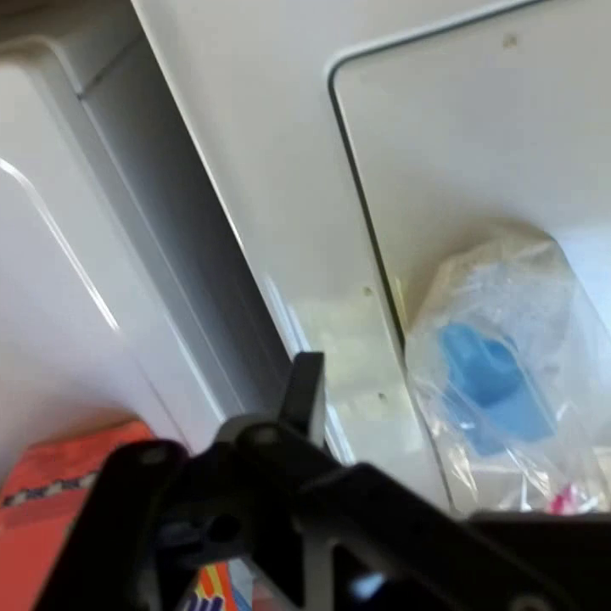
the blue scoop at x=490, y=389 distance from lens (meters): 0.412
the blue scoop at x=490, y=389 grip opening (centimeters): 5.8
